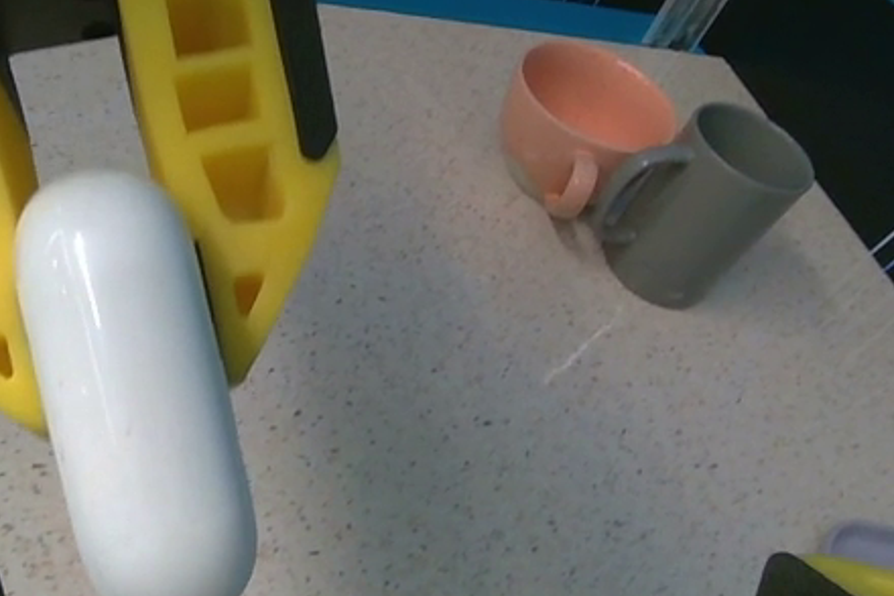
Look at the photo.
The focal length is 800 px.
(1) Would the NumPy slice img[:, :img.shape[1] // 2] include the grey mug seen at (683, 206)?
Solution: No.
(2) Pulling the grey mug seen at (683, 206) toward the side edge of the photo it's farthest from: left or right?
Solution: Left.
